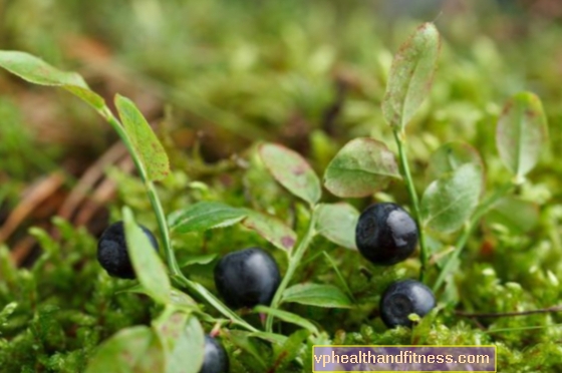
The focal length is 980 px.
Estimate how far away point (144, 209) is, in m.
0.164
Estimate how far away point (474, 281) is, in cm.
14.8
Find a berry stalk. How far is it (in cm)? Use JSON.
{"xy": [166, 231], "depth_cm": 12.1}
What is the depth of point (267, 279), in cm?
12.4
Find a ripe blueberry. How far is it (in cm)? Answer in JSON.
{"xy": [247, 278], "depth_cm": 12.3}
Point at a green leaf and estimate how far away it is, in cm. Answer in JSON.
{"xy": [411, 75], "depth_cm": 12.6}
